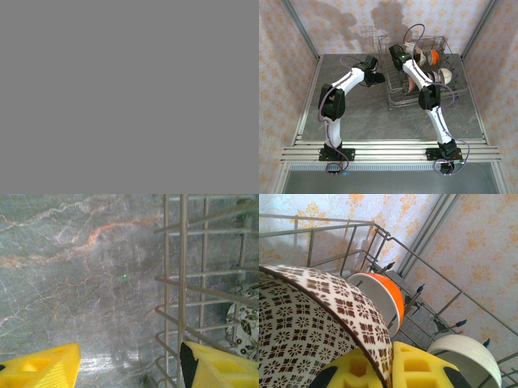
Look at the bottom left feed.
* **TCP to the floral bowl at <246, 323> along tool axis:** 11.2 cm
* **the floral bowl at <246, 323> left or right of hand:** right
